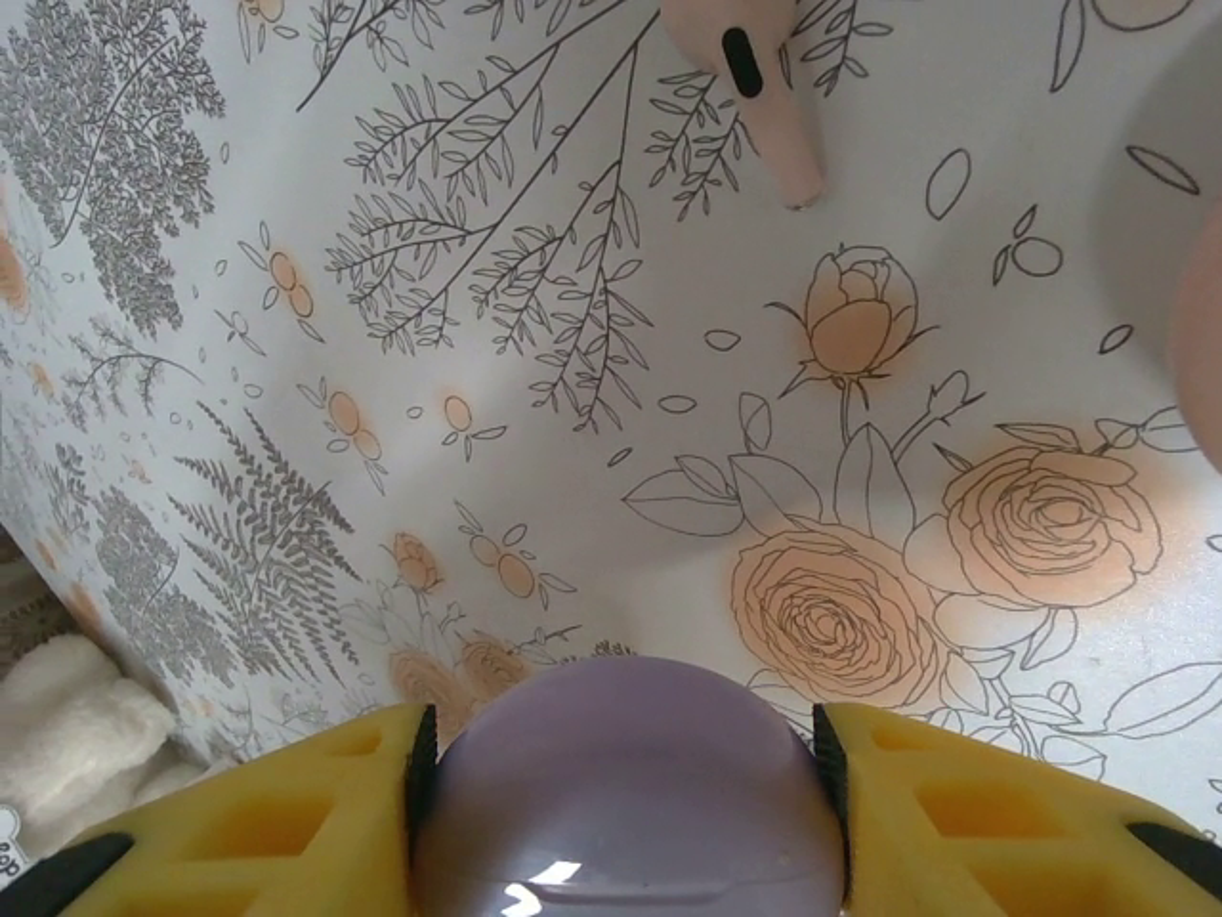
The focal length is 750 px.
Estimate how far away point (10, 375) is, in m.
0.331
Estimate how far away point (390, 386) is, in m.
0.175
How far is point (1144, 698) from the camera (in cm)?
10.6
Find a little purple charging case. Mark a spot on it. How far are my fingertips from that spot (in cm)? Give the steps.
Where the fingertips would meet: at (626, 742), depth ≈ 9.3 cm
Little purple charging case: at (631, 784), depth ≈ 7.7 cm
Forward = object depth − fingertip depth = 7.7 − 9.3 = -1.6 cm
Right of the fingertips ≈ 0.0 cm
Down from the fingertips ≈ -0.2 cm
Total distance = √(forward² + right² + down²) = √((-1.6)² + 0.0² + (-0.2)²) = 1.6 cm
